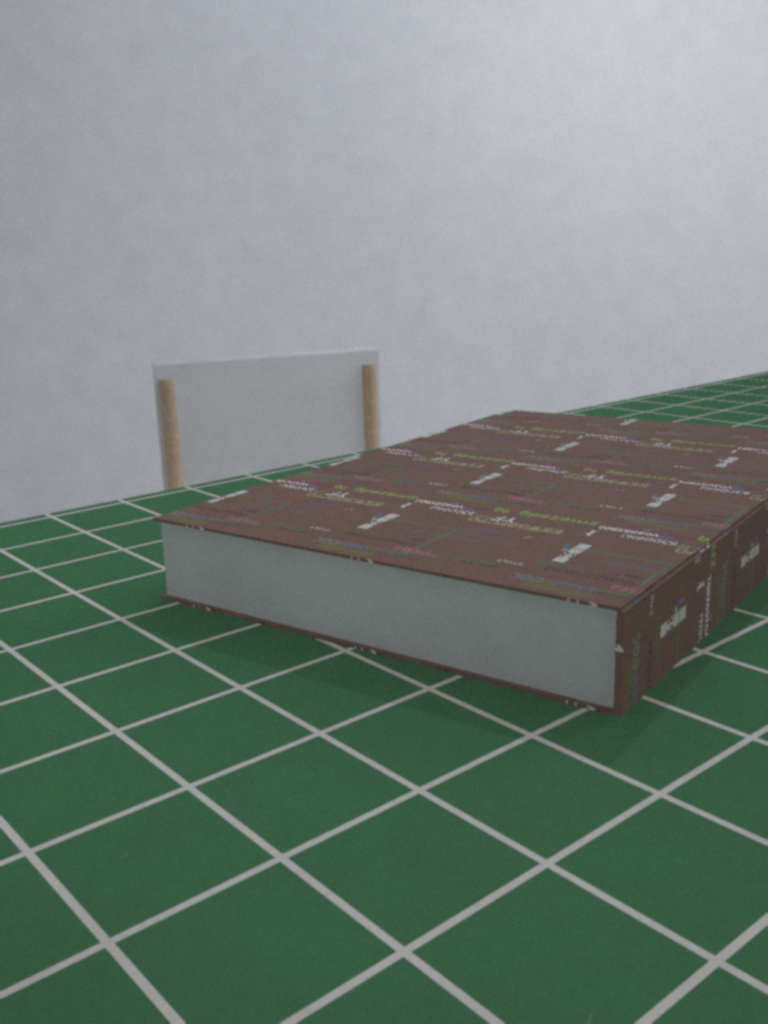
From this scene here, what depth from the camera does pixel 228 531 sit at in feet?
1.048

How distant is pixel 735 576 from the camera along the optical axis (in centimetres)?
31.5

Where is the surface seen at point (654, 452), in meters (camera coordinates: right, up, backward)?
(0.112, 0.025, -0.414)

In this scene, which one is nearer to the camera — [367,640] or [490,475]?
[367,640]

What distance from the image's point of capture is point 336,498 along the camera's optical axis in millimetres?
357

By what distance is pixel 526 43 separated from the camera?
253.5 centimetres

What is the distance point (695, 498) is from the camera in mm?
340

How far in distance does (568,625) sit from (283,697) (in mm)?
78

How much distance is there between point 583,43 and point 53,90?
1.334m

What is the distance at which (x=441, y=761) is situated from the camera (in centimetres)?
23.1

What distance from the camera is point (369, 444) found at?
6.298 ft

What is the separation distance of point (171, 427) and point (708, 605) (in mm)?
1574

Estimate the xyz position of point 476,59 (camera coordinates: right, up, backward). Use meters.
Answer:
(0.232, 1.135, -2.503)

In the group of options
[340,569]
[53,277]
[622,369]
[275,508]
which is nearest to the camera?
[340,569]

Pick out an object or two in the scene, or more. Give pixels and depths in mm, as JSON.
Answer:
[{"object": "book", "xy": [499, 550], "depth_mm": 290}]

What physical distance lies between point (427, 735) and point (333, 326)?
236.4 centimetres

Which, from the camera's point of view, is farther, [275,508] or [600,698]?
[275,508]

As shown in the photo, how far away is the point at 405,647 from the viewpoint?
28.8 centimetres
